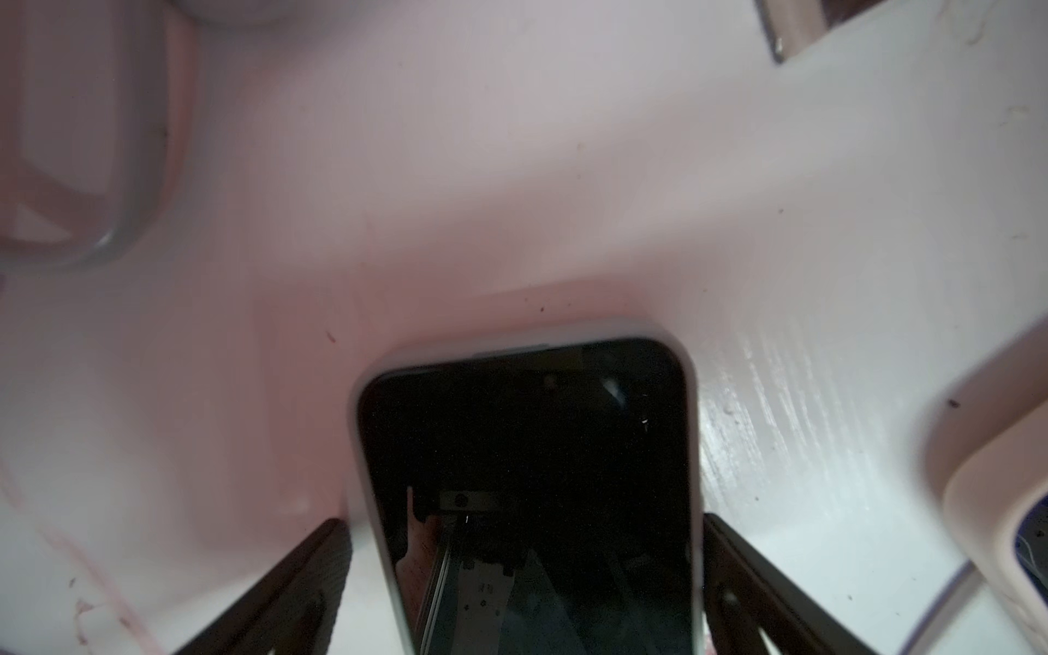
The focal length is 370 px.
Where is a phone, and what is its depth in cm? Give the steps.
Pixel: (525, 440)
Opposite edges: (368, 501), (699, 484)
Span in pixels = sqrt((699 - 368)^2 + (501 - 484)^2) = 331 px
Physical span ≈ 7.4 cm
Distance from the camera = focal length * physical span / span in pixels = 370 * 7.4 / 331 = 8.3 cm
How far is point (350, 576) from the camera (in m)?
0.098
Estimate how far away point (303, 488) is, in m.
0.092
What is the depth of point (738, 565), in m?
0.076
